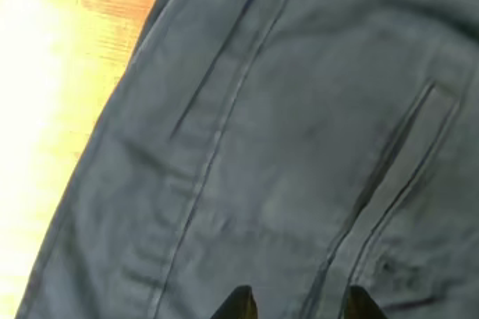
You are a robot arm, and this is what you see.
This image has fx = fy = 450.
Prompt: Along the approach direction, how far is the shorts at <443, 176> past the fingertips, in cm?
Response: 10.1 cm

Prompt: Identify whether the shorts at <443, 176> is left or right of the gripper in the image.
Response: right

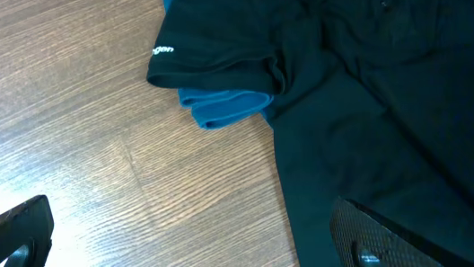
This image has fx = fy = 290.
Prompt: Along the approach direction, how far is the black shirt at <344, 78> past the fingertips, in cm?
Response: 18.5 cm

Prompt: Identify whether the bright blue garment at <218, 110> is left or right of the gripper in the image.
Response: right

